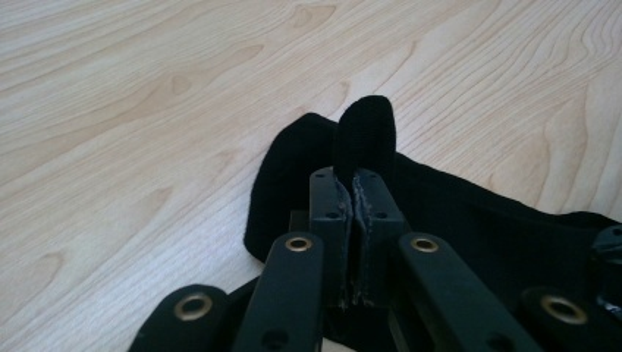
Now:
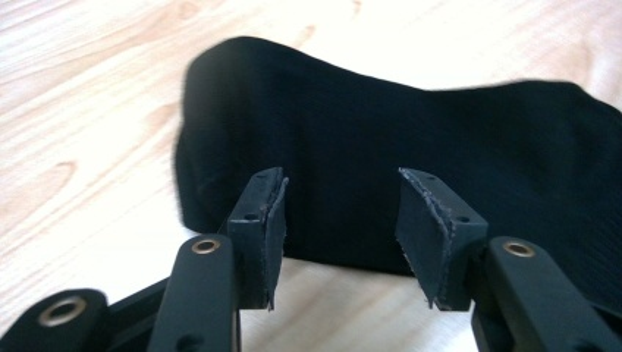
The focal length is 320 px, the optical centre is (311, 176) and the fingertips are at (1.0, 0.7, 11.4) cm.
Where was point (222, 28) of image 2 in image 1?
[215, 106]
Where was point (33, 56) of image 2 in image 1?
[16, 130]
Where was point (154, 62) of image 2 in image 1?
[147, 141]
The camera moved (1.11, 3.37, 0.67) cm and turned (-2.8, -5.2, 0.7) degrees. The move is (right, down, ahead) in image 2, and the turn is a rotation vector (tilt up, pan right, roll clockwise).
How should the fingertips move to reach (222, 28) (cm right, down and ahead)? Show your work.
In image 1: (215, 106)
Lens distortion: small
With the camera's turn undone = (215, 106) rotated by (2.8, 5.2, -0.7) degrees = (244, 92)
Disparity in y = 92 − 28 = 64 px
Pixels from centre = 92 − 176 = -84 px
Depth = (focal length × move down − pixels from centre × move ahead) ÷ disparity = (320 × 3.37 − (-84) × 0.67) ÷ 64 = (1078.4 − (-56.28)) ÷ 64 = 1134.68 ÷ 64 = 17.7 cm
Right of the camera = (x − centre x) × depth ÷ focal length = (222 − 311) × 17.7 ÷ 320 = -4.9 cm
Down from the camera = (y − centre y) × depth ÷ focal length = (28 − 176) × 17.7 ÷ 320 = -8.2 cm
Offset = (right, down, depth) − fingertips = (-4.9, -8.2, 17.7) − (1.0, 0.7, 11.4) = (-5.9, -8.9, 6.3) cm
Between the fingers? no
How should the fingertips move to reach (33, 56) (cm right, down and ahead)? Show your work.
In image 1: (16, 130)
Lens distortion: small
With the camera's turn undone = (16, 130) rotated by (2.8, 5.2, -0.7) degrees = (63, 121)
Disparity in y = 121 − 56 = 65 px
Pixels from centre = 121 − 176 = -55 px
Depth = (focal length × move down − pixels from centre × move ahead) ÷ disparity = (320 × 3.37 − (-55) × 0.67) ÷ 65 = (1078.4 − (-36.85)) ÷ 65 = 1115.25 ÷ 65 = 17.2 cm
Right of the camera ≈ -15.1 cm
Down from the camera ≈ -6.5 cm
Offset = (right, down, depth) − fingertips = (-15.1, -6.5, 17.2) − (1.0, 0.7, 11.4) = (-16.1, -7.2, 5.8) cm
Between the fingers? no
